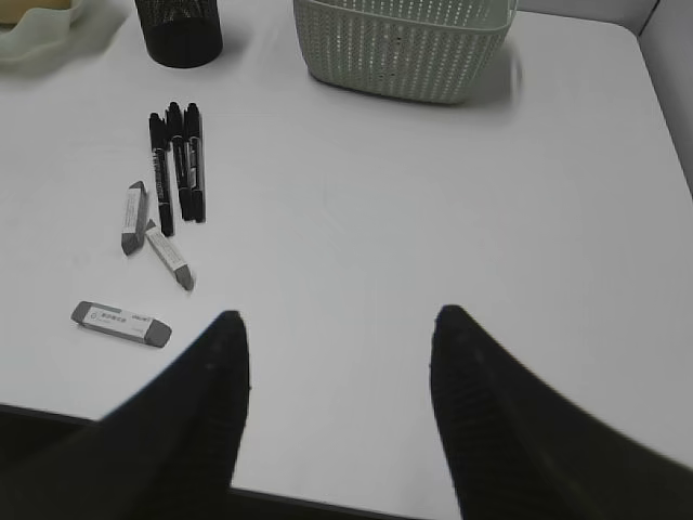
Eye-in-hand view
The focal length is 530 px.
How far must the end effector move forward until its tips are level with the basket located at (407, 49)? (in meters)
0.393 m.
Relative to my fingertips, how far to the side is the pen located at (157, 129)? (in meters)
Left by 0.154 m.
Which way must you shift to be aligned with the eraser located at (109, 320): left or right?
Left.
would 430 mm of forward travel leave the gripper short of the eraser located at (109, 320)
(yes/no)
No.
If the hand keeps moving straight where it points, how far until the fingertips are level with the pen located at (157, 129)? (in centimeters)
36.4 cm.
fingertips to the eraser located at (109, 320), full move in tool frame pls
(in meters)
Left by 0.150 m, down by 0.120 m and forward by 0.202 m.
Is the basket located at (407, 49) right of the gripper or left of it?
Right.
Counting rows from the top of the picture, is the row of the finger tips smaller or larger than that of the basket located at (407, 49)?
Larger.
